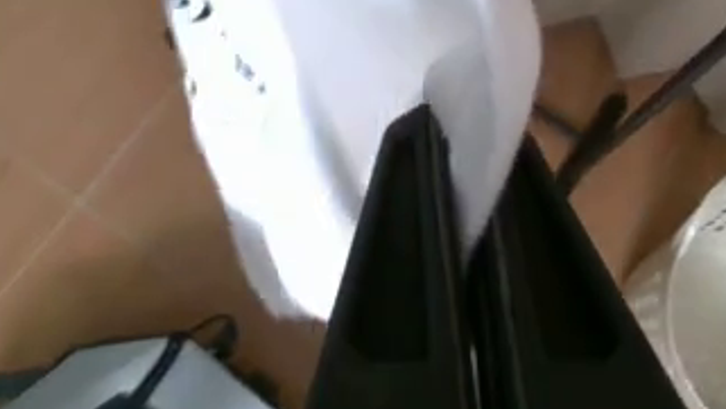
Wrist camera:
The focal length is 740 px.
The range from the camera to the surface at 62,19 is 138.5 cm.
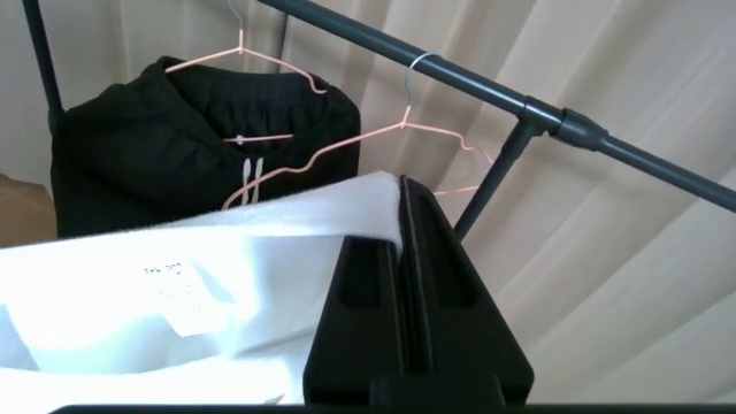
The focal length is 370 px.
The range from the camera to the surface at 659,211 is 65.0 cm.
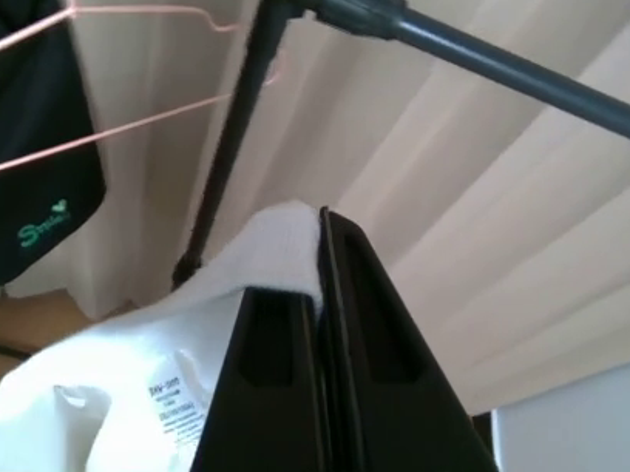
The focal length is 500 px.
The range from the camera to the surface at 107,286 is 119.5 cm.
